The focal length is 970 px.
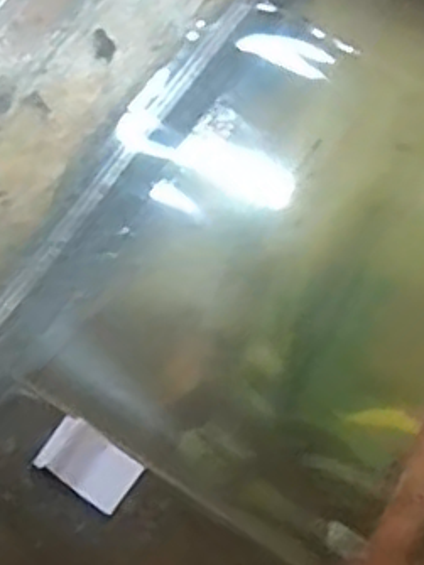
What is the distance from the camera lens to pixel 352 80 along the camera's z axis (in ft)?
1.683

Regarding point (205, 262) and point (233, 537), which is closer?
point (233, 537)

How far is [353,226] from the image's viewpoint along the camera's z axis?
1.572 ft

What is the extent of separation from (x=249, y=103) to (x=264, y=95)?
0.010 meters

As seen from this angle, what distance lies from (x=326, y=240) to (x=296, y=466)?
0.113m

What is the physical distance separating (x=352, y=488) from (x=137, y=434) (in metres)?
0.101

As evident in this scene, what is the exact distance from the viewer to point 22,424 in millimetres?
443

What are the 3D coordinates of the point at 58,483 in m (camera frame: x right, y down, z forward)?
(-0.069, 0.090, 0.432)

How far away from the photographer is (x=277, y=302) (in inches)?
18.37

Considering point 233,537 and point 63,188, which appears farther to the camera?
point 63,188

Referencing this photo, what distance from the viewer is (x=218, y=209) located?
48.4 centimetres

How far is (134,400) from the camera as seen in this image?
44.9 centimetres

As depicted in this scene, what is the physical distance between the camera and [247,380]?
45.3 centimetres

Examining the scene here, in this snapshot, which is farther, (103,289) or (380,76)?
(380,76)

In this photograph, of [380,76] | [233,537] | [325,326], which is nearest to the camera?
[233,537]

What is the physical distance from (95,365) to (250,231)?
10.1 cm

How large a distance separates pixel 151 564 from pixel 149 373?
0.087 m

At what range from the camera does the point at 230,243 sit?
476 mm

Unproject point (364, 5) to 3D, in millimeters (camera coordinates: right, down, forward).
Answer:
(83, -151, 531)

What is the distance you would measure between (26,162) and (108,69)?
0.069m

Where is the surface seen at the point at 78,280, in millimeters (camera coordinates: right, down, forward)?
(-64, -1, 469)

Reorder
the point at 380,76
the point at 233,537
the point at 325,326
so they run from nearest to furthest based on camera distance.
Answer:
1. the point at 233,537
2. the point at 325,326
3. the point at 380,76

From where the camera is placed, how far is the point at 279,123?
0.506 meters
